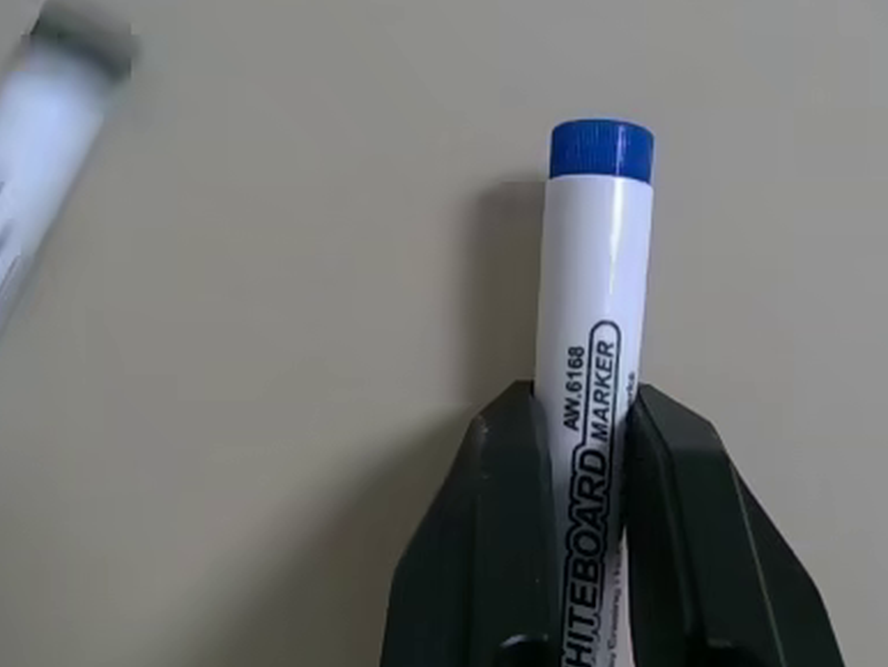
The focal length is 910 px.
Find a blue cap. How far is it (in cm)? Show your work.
Pixel: (615, 148)
Opposite edges: (550, 145), (651, 153)
Span in pixels = √((651 - 550)² + (153 - 145)²) = 101 px
Real span ≈ 1.3 cm
Depth = focal length × real span / span in pixels = 910 × 1.3 / 101 = 11.7 cm
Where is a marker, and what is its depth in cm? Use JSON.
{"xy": [35, 134], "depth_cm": 12.8}
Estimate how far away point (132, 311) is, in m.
0.139
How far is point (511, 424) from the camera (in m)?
0.111
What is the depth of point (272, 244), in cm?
14.0
